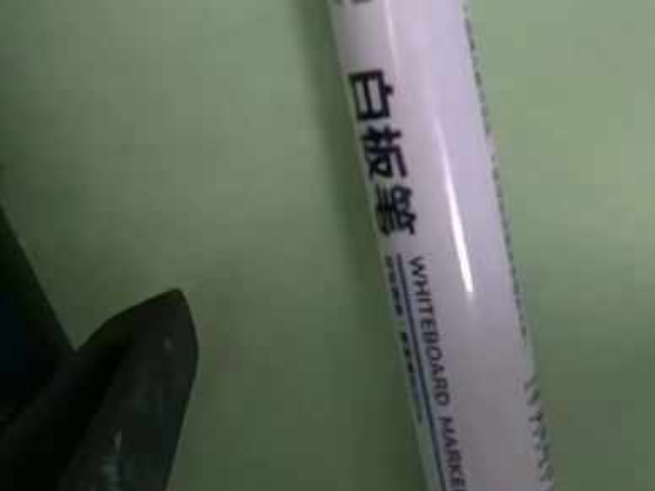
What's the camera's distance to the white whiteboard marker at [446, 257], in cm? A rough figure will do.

Approximately 12 cm

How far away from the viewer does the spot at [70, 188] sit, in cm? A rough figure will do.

Approximately 14 cm

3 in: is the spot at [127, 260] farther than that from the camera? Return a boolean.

True

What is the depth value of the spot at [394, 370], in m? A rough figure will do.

Approximately 0.14 m

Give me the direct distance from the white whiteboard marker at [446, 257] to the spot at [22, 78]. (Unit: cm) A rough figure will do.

Approximately 6 cm

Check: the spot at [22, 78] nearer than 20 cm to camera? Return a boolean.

True

